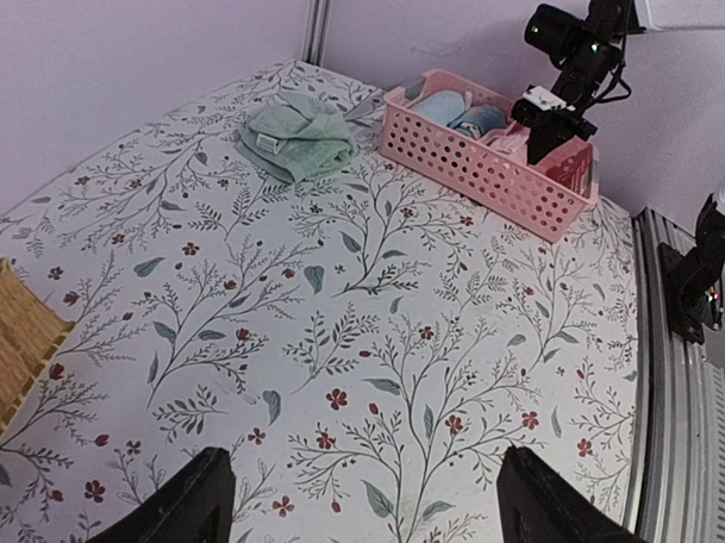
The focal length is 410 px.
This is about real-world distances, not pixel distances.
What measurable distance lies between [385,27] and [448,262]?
1.691ft

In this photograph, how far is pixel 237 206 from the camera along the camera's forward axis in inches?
16.50

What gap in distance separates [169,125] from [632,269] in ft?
2.252

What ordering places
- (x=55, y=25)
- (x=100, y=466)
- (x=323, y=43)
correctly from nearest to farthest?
1. (x=100, y=466)
2. (x=55, y=25)
3. (x=323, y=43)

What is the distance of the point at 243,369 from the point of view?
0.991ft

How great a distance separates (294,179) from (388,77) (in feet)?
1.404

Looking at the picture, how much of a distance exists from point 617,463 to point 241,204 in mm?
463

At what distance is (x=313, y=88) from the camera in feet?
2.107

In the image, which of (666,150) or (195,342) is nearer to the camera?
(195,342)

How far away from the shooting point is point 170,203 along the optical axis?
0.404 metres

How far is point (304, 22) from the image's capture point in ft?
2.277

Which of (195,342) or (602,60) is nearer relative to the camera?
(195,342)

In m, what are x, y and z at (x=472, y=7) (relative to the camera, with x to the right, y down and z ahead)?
(0.188, -0.452, 0.579)

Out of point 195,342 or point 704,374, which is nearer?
point 195,342

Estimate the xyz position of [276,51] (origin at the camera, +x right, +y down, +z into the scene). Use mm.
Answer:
(-162, -413, 677)

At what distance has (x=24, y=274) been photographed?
0.304 m

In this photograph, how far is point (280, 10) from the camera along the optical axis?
61.4 cm

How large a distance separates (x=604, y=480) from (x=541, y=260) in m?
0.266

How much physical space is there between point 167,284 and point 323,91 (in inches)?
17.97

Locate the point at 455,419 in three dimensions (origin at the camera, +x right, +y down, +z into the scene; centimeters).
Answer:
(7.5, 12.0, 30.7)

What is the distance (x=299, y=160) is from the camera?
0.440 metres

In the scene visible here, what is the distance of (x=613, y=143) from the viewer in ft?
1.998

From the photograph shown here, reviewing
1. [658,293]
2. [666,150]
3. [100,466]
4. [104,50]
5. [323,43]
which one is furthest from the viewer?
[323,43]
